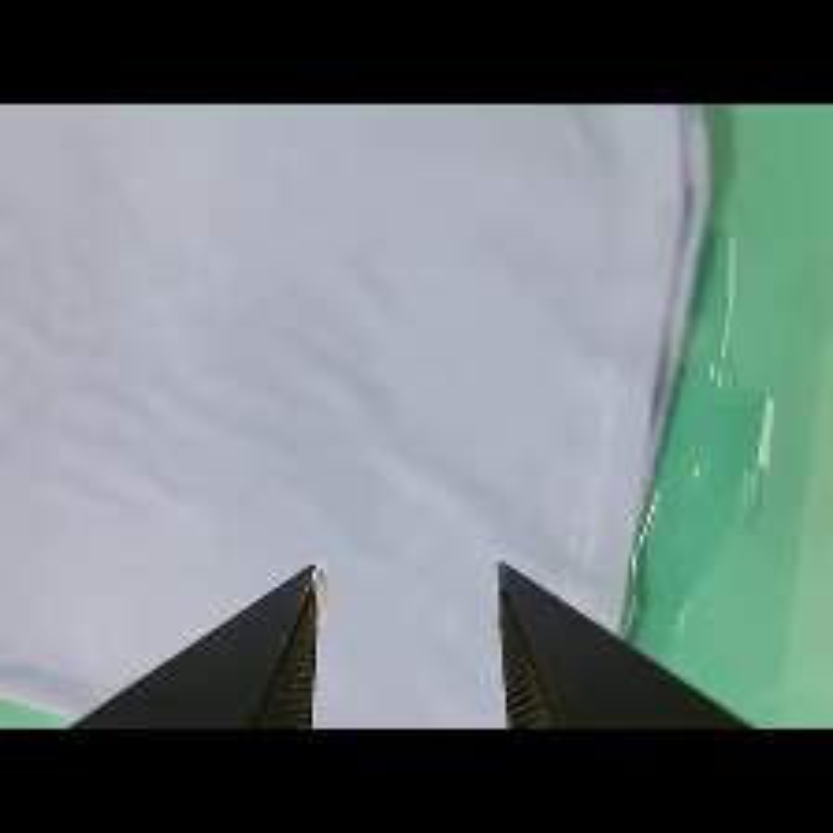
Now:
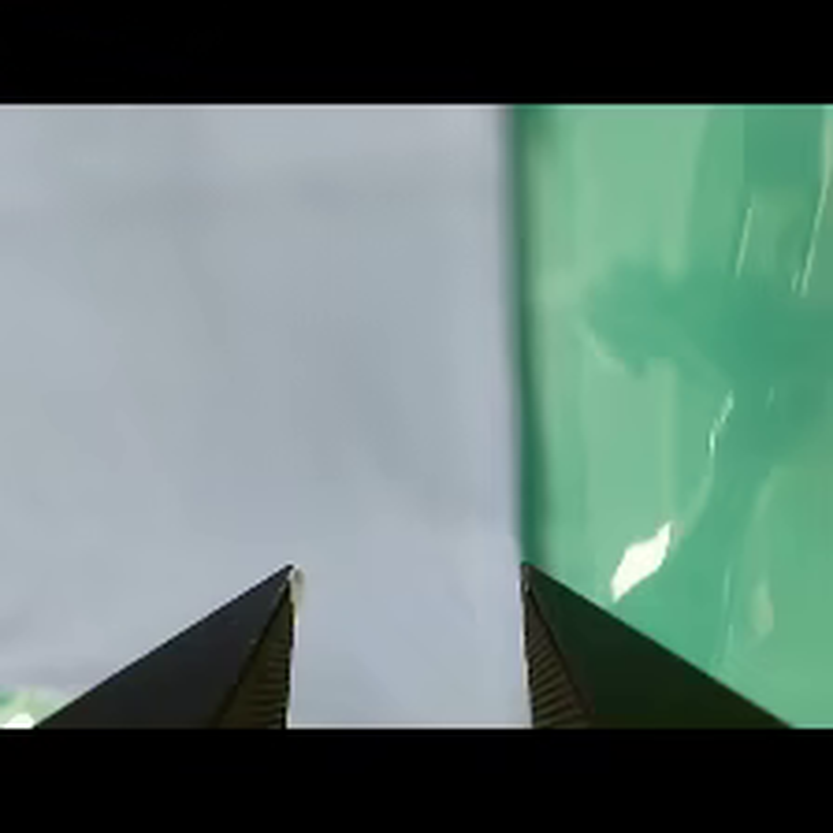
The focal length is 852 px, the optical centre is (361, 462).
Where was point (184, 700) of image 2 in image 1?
on the gripper
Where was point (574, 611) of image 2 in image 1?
on the gripper
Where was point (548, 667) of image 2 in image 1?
on the gripper
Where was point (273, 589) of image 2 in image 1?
on the gripper
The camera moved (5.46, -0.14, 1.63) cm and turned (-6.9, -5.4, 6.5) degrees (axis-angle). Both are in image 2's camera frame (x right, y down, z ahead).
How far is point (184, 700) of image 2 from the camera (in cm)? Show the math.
Same point in image 1: it moves with the camera, so can't triangulate
Depth by eye ≈ 10.9 cm
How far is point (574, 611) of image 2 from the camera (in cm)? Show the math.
Same point in image 1: it moves with the camera, so can't triangulate
Depth by eye ≈ 14.6 cm
